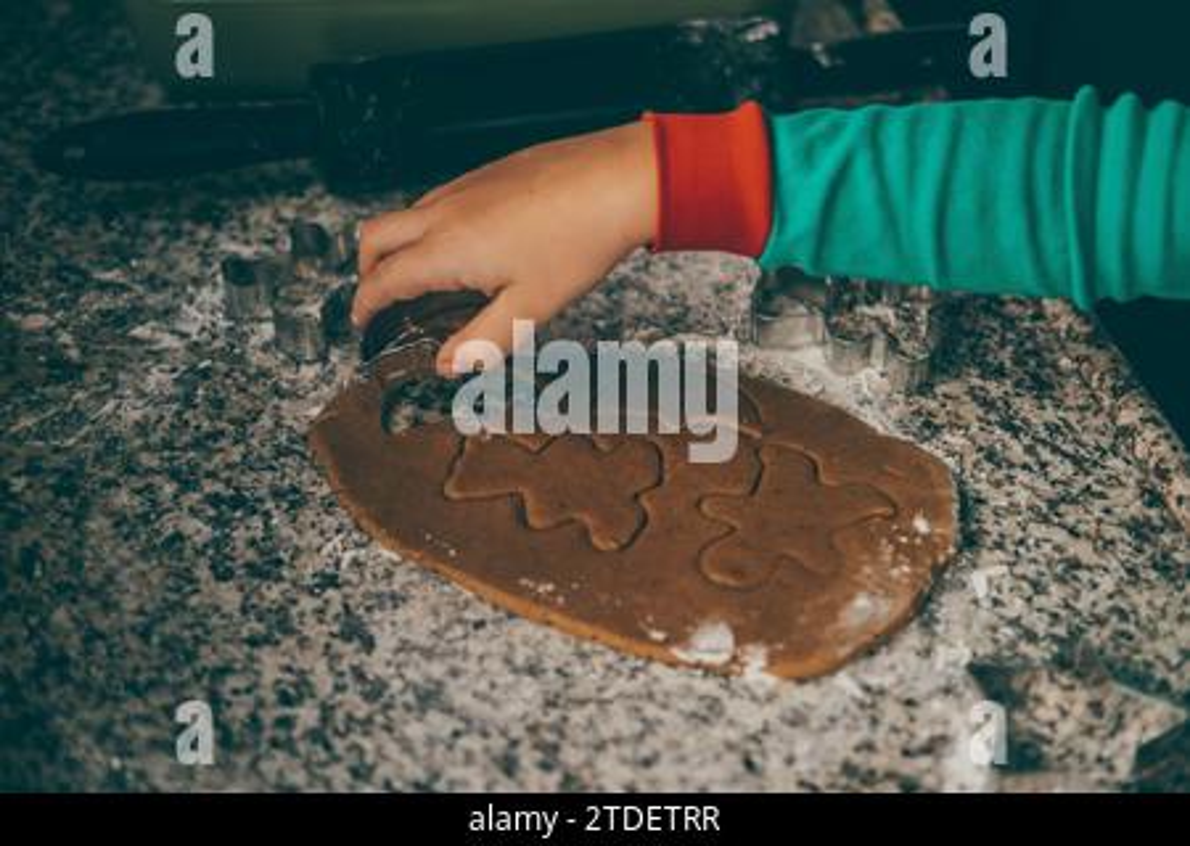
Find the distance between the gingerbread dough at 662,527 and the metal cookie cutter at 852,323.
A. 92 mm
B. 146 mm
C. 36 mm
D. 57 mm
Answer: B.
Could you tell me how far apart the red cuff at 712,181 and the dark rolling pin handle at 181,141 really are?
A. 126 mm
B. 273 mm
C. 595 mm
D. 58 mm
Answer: B.
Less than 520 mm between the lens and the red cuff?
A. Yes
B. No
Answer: B.
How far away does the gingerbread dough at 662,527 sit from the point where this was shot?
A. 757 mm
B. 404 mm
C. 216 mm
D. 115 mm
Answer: A.
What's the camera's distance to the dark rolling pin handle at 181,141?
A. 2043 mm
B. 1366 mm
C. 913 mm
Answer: C.
